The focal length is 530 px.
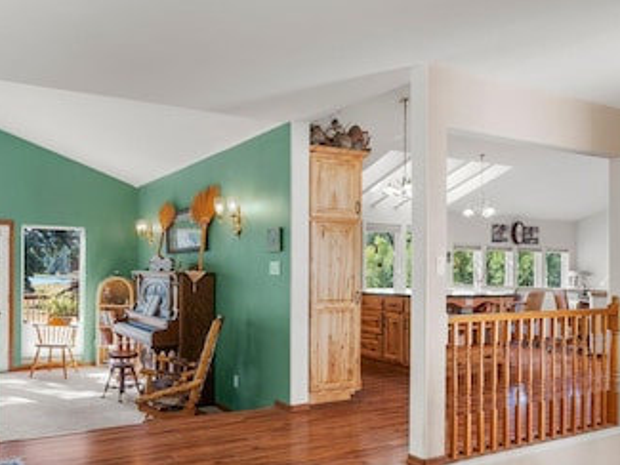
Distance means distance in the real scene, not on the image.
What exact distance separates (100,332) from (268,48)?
5.78 metres

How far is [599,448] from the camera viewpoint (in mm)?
4303

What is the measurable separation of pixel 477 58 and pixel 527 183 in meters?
6.92

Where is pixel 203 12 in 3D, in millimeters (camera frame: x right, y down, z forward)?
(-539, -1069, 2617)

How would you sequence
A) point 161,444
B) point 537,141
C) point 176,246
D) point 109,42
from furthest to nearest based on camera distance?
point 176,246, point 537,141, point 161,444, point 109,42

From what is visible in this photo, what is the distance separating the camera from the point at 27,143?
7079 mm

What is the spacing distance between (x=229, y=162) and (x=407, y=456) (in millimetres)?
3440

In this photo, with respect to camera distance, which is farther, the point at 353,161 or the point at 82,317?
the point at 82,317

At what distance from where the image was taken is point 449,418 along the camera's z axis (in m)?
4.14

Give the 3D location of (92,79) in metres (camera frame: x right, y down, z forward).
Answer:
(-1.45, -1.02, 3.39)

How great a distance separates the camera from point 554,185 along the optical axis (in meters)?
10.1

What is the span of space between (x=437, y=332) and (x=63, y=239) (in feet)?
19.5

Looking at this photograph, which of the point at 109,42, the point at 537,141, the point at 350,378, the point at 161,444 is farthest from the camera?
the point at 350,378

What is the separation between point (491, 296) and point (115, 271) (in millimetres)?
5706

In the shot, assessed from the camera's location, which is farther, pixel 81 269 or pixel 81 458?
pixel 81 269

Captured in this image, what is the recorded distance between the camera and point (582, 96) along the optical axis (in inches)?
176

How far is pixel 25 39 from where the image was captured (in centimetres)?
275

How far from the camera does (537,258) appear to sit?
38.0 feet

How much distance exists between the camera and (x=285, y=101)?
415 centimetres

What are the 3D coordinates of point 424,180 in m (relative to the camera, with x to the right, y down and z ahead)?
(0.66, -0.31, 3.48)

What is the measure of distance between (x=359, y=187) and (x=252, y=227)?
109 cm

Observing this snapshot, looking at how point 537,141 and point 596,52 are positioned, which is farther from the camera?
point 537,141

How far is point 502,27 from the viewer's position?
3.12 meters
